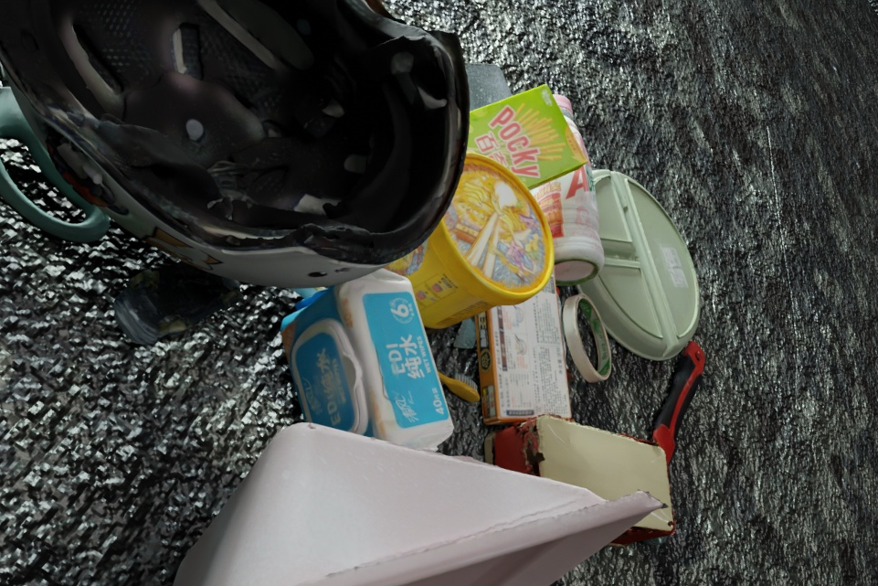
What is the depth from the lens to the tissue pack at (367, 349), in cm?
56.1
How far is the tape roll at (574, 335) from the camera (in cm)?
79.8
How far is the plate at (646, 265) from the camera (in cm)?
92.6
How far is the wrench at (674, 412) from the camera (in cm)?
86.3
